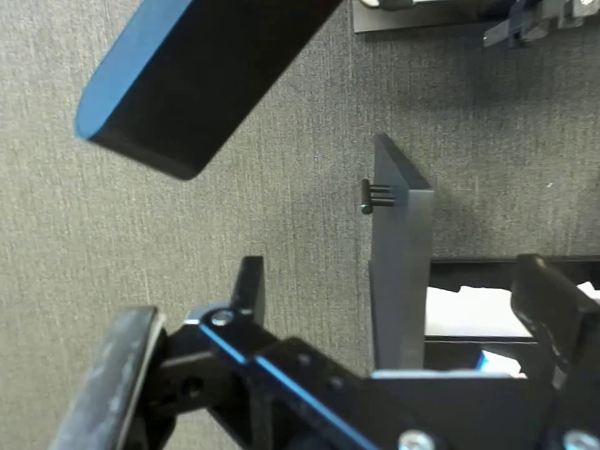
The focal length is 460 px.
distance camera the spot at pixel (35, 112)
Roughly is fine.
1.3 m
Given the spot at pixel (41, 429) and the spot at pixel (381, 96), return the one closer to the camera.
the spot at pixel (381, 96)
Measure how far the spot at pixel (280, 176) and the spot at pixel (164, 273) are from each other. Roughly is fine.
0.5 m
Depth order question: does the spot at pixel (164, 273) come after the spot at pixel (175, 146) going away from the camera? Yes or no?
yes
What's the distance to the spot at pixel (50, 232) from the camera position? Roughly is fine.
1.4 m
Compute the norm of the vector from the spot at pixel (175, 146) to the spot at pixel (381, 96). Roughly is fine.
1.1 m
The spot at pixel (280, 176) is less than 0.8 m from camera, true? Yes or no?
no
